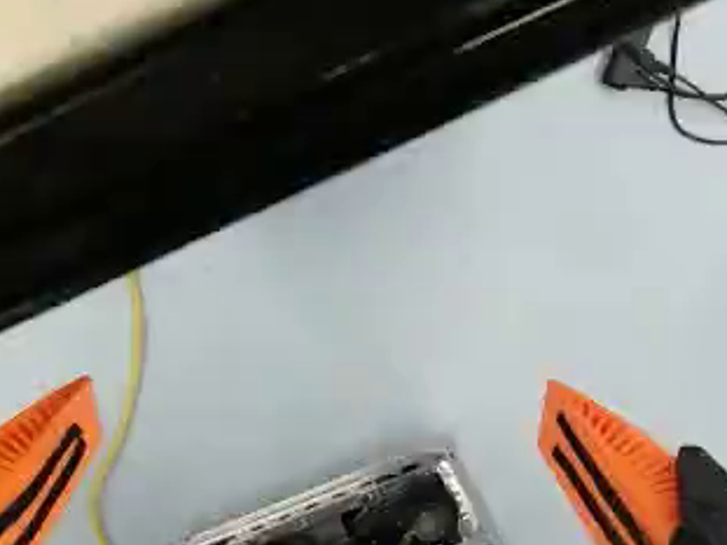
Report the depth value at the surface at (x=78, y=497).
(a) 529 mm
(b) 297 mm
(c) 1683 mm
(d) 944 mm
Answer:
(d)
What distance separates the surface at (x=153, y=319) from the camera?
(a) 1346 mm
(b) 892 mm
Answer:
(b)
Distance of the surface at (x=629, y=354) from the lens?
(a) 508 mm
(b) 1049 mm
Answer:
(b)
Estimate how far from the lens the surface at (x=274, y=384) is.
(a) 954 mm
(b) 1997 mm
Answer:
(a)
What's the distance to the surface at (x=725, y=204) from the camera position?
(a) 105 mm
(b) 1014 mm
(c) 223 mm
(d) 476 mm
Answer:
(b)
